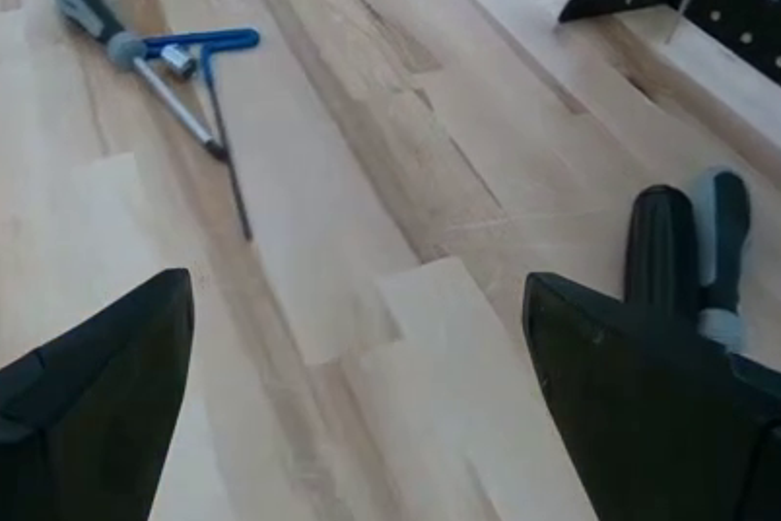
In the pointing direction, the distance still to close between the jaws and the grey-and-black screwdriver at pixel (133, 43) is 292 mm.
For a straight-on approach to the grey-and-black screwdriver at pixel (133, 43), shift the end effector 116 mm to the left and 8 mm up.
